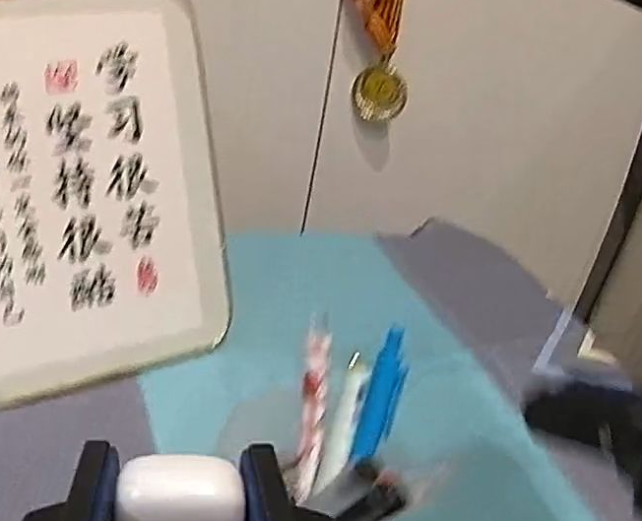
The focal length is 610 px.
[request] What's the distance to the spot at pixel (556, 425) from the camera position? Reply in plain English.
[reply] The camera is separated from the spot at pixel (556, 425) by 0.192 m.
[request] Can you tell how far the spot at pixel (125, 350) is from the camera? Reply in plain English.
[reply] From the viewpoint of this photo, the spot at pixel (125, 350) is 0.357 m away.
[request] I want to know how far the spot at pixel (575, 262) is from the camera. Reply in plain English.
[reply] The distance from the camera to the spot at pixel (575, 262) is 0.963 m.
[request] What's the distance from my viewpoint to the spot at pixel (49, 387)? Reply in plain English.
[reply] Relative to the camera, the spot at pixel (49, 387) sits at a depth of 0.326 m.
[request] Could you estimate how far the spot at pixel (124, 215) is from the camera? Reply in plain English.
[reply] The range from the camera to the spot at pixel (124, 215) is 0.351 m.
